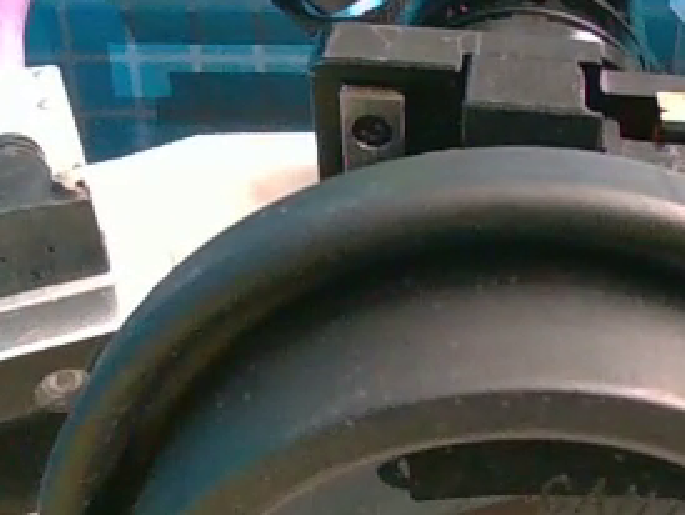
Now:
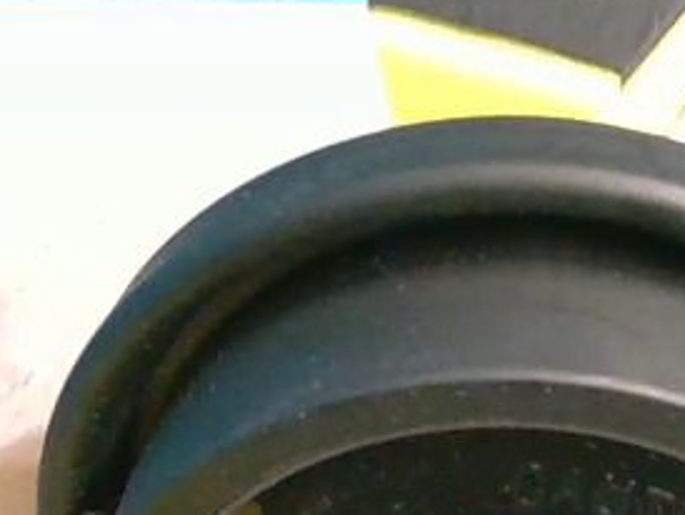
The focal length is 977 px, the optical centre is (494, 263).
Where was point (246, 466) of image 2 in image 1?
on the gripper
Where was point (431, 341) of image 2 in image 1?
moved
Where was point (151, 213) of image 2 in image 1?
out of view
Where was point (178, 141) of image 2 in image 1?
out of view
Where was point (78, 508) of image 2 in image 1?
on the gripper
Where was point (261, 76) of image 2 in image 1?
out of view
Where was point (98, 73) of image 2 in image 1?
out of view
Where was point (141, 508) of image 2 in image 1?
on the gripper
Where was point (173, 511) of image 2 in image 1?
on the gripper
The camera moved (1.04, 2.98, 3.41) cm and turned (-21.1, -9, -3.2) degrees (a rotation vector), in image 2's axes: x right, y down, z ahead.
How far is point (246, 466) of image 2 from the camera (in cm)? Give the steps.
Same point in image 1: it moves with the camera, so can't triangulate
Depth ≈ 6.9 cm
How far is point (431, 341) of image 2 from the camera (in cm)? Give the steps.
Same point in image 1: it moved, so can't triangulate
Depth ≈ 6.8 cm
